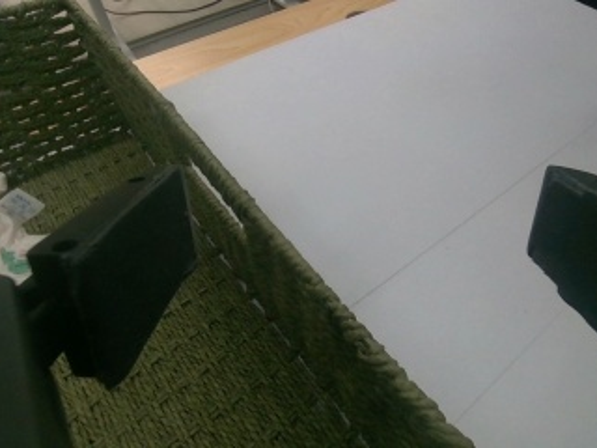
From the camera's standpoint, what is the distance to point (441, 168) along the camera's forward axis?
34.1 cm

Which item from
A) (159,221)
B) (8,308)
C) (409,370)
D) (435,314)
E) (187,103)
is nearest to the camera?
(8,308)

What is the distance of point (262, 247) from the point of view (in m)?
0.180

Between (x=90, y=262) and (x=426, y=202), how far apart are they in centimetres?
28.7

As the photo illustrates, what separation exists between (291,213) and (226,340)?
0.108 meters

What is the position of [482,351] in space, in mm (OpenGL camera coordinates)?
(116, -81, -246)

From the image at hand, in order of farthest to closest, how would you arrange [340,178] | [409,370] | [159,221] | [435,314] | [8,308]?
[340,178]
[435,314]
[409,370]
[159,221]
[8,308]

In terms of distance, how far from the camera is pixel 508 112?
15.08 inches

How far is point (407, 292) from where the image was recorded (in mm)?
273

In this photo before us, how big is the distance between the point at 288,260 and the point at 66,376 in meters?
0.177

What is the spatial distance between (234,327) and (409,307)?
0.378 ft

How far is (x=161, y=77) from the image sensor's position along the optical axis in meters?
0.468

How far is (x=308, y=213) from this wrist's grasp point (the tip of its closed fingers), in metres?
0.209

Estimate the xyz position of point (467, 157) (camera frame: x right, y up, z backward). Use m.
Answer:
(0.150, 0.059, -0.347)

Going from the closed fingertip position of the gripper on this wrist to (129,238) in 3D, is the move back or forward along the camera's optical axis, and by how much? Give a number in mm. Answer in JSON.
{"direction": "back", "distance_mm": 31}

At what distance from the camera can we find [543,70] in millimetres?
428

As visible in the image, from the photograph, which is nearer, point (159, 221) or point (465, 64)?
point (159, 221)

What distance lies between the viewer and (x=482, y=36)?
0.470 meters

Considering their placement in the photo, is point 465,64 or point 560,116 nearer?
point 560,116

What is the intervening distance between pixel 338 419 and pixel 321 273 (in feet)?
0.313

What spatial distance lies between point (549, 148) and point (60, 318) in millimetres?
401

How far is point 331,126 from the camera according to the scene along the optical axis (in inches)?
14.83

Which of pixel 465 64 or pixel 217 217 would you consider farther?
pixel 465 64

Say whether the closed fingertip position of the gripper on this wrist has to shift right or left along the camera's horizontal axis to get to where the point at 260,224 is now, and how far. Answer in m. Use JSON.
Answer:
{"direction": "left", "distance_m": 0.029}

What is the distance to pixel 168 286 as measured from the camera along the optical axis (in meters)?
0.088

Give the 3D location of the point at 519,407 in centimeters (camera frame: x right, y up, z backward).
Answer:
(13.0, -10.8, -22.5)

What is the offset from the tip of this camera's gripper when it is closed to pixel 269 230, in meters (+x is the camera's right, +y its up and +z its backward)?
(-0.025, -0.007, -0.055)
